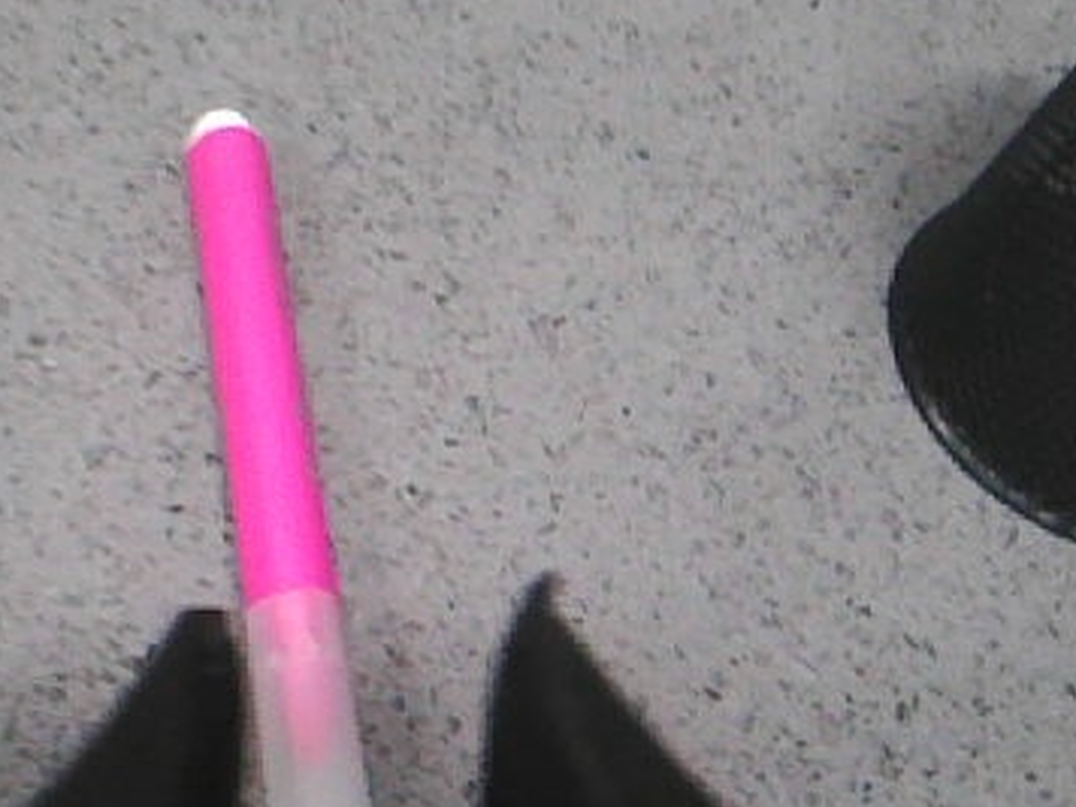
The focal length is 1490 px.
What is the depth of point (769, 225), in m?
0.307
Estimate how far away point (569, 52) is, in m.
0.322
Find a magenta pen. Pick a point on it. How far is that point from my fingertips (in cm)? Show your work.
Where the fingertips would meet: at (369, 717), depth ≈ 11.6 cm
Magenta pen: at (261, 430), depth ≈ 25.1 cm
Ahead = object depth − fingertip depth = 25.1 − 11.6 = 13.5 cm
Right of the fingertips ≈ -1.9 cm
Down from the fingertips ≈ -1.0 cm
Total distance = √(ahead² + right² + down²) = √(13.5² + (-1.9)² + (-1.0)²) = 13.7 cm
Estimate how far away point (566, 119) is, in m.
0.313
